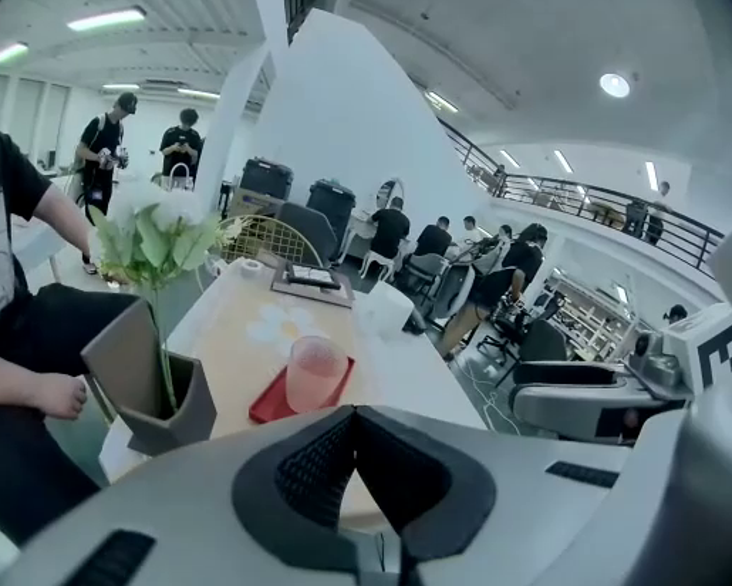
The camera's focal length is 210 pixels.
Input: What's the camera depth reading for point (205, 141)?
[A] 18 centimeters [B] 160 centimeters [C] 77 centimeters [D] 37 centimeters
Output: B
Input: Is it more than 49 centimeters from the camera to point (314, 214)?
[A] No [B] Yes
Output: B
Input: How far is point (479, 359) to point (358, 276)?
[A] 97 centimeters [B] 382 centimeters [C] 49 centimeters [D] 192 centimeters
Output: D
